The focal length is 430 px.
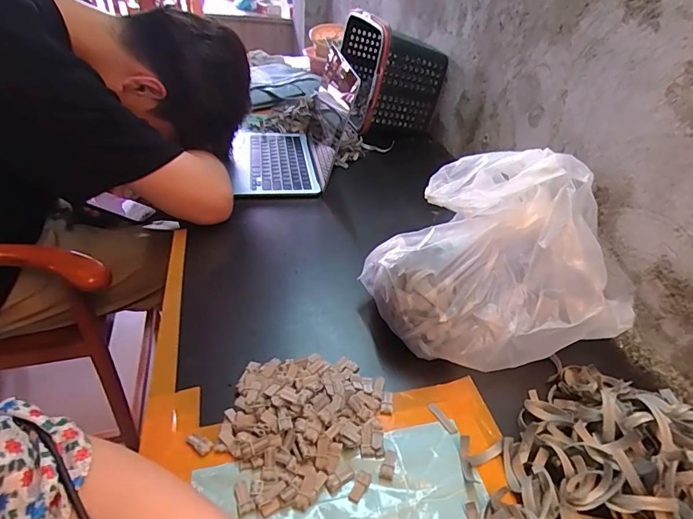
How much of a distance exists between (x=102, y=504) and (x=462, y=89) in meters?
1.032

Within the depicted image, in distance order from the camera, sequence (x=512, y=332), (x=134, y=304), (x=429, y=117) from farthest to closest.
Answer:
(x=429, y=117)
(x=134, y=304)
(x=512, y=332)

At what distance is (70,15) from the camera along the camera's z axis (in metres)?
0.640

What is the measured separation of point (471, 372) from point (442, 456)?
0.107m

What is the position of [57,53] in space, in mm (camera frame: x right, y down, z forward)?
(-356, -256, 558)

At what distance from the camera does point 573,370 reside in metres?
0.472

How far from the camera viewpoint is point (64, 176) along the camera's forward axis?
0.647 metres

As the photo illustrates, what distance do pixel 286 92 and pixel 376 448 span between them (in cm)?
120.5

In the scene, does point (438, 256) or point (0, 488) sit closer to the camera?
point (0, 488)

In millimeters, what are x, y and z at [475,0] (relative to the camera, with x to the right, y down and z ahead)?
(287, -571, 930)

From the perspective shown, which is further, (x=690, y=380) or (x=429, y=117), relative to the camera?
(x=429, y=117)

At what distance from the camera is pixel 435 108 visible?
1.125m

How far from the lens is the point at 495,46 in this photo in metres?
0.853

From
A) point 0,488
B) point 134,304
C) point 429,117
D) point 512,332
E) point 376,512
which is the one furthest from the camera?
point 429,117

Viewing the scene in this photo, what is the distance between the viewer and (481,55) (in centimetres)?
91.3

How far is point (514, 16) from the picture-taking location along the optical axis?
30.78 inches

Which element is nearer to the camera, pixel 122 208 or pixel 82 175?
pixel 82 175

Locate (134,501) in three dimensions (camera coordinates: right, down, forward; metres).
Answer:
(-0.136, 0.156, 0.287)

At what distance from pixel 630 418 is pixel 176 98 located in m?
0.739

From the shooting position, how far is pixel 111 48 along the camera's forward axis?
668 millimetres

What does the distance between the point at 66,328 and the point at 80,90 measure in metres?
0.480

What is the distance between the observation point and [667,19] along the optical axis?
483 millimetres

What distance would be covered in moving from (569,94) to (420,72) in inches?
19.60
